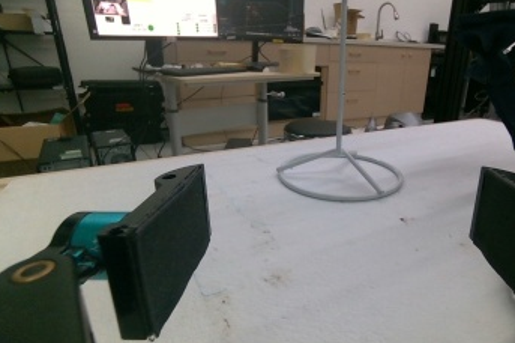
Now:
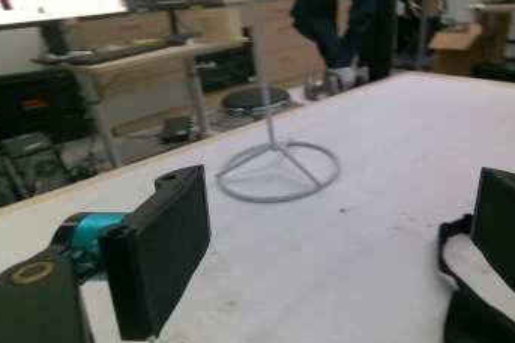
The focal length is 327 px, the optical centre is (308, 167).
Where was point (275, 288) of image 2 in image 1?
[324, 273]
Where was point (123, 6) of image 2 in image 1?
[216, 32]
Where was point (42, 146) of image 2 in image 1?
[122, 141]
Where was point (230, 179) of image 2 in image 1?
[290, 175]
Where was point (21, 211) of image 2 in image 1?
[101, 169]
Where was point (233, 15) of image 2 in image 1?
[310, 51]
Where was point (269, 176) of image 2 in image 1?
[329, 179]
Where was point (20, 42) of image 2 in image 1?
[127, 53]
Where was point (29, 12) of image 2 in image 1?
[141, 28]
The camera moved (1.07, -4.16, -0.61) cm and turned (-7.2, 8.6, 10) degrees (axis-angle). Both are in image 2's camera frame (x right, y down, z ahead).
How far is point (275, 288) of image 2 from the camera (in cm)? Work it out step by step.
In image 1: (324, 273)
Lens distortion: small
Without the rotation = (324, 273) rotated by (7.2, -8.6, -10) degrees = (289, 229)
Shift in y = 229 - 288 = -59 px
Pixels from centre = 229 - 167 = 62 px
Depth = (focal length * move down - pixels from centre * move ahead) / shift = (327 * (-4.16) - 62 * (-0.61)) / (-59) = (-1360.32 - (-37.82)) / (-59) = -1322.5 / (-59) = 22.4 cm
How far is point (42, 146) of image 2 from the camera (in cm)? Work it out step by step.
In image 1: (122, 141)
Lens distortion: small
Without the rotation = (122, 141) rotated by (7.2, -8.6, -10) degrees = (42, 136)
Shift in y = 136 - 146 = -10 px
Pixels from centre = 136 - 167 = -31 px
Depth = (focal length * move down - pixels from centre * move ahead) / shift = (327 * (-4.16) - (-31) * (-0.61)) / (-10) = (-1360.32 - 18.91) / (-10) = -1379.23 / (-10) = 137.9 cm
